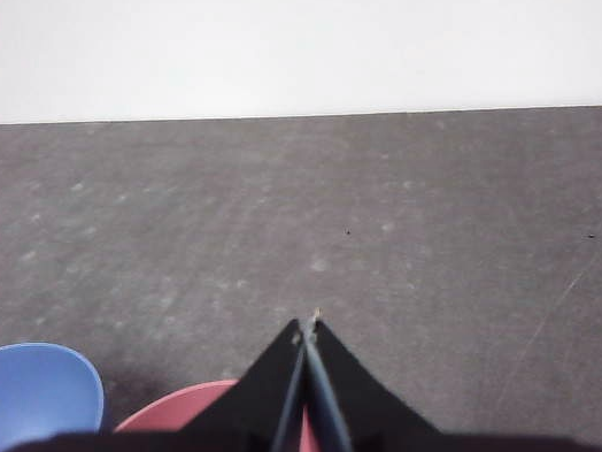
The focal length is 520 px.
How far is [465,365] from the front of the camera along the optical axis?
0.383 meters

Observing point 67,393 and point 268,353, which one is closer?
point 268,353

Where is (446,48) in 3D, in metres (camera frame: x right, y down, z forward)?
(0.195, -0.238, 0.700)

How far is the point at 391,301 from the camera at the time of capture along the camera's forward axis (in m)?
0.445

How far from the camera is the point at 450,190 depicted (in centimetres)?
57.2

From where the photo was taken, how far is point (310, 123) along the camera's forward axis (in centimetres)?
76.0

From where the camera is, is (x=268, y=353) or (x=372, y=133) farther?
(x=372, y=133)

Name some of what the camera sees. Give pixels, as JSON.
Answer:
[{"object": "red bowl", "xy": [194, 407]}]

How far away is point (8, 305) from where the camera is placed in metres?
0.505

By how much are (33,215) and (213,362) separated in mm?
361

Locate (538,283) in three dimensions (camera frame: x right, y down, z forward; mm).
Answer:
(202, 49, 440)

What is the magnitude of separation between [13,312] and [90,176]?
25.8 centimetres

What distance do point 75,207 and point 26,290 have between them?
151 mm

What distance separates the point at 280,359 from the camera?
0.342 feet

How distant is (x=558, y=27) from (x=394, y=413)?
0.712m

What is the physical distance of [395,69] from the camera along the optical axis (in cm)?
72.8

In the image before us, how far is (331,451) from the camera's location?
9.1cm

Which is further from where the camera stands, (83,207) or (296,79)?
(296,79)
